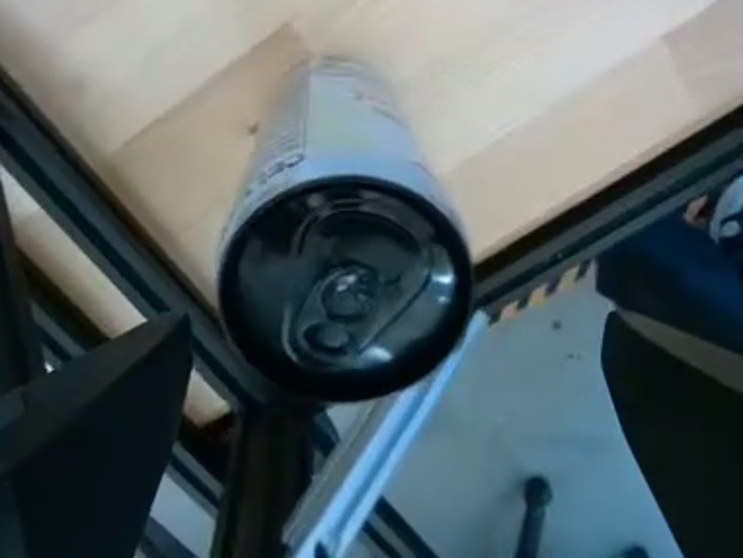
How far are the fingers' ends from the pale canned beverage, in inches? approx. 1.2 inches
